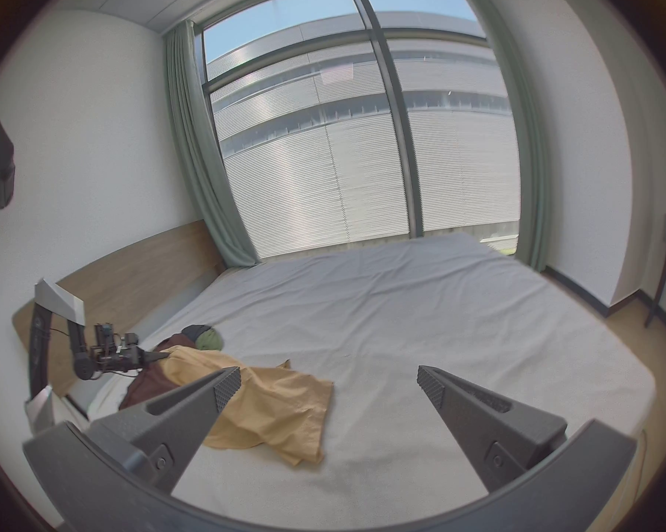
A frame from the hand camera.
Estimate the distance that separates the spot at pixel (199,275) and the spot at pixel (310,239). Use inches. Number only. 35.9
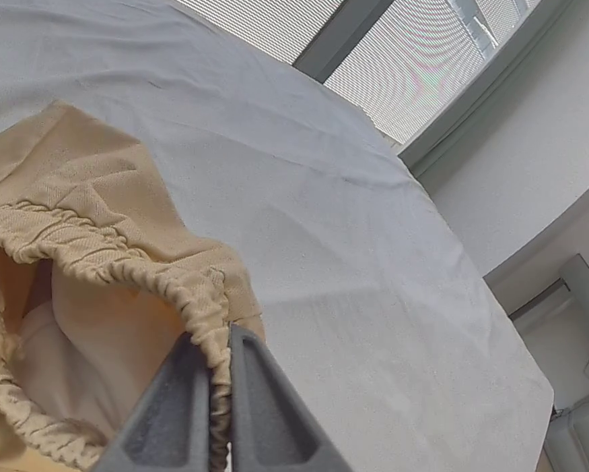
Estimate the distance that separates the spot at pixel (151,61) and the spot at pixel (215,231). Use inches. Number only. 14.2
